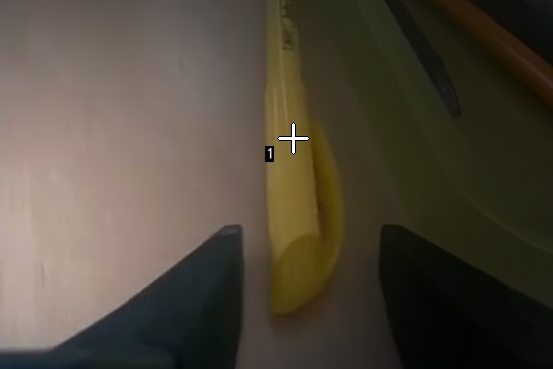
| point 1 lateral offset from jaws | 6 millimetres left |
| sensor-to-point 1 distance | 114 millimetres |
